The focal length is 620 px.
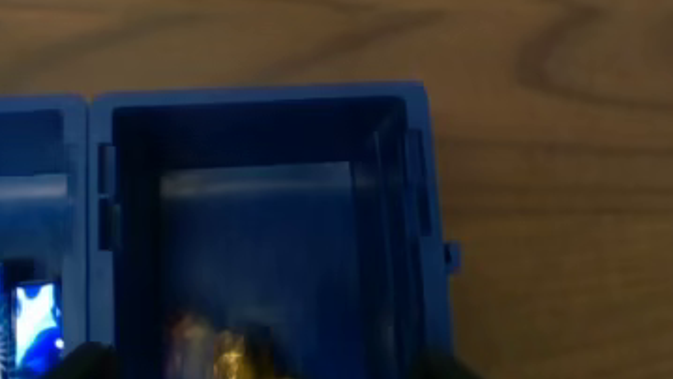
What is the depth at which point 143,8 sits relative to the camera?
26.1 cm

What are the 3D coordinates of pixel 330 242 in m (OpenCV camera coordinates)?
(-0.003, 0.022, 0.256)

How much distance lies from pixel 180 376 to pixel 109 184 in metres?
0.100

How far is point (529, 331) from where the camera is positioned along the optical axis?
0.878 ft

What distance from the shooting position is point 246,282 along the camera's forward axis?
0.810 ft

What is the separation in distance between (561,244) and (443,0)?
0.396ft

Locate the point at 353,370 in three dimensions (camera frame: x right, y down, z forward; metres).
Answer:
(0.006, 0.071, 0.249)

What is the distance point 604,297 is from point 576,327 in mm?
18

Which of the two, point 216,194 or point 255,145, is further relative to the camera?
point 216,194

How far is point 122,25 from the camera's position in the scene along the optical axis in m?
0.258

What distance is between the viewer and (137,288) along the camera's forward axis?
0.194 meters

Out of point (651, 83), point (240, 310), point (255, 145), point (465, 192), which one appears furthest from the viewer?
point (651, 83)

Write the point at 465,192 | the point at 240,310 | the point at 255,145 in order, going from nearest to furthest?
1. the point at 255,145
2. the point at 240,310
3. the point at 465,192

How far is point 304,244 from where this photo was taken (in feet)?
0.832

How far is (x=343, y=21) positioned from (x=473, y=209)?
10.1 centimetres

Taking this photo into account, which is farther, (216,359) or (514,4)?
(514,4)

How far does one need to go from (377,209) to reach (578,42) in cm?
14.3

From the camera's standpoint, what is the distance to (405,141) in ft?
0.611

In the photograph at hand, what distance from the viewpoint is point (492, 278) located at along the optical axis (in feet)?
0.882

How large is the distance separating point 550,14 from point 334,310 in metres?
0.171

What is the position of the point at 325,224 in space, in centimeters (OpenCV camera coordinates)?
(-0.5, 1.4, 25.7)

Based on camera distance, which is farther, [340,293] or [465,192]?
[465,192]

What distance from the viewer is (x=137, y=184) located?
0.199 meters
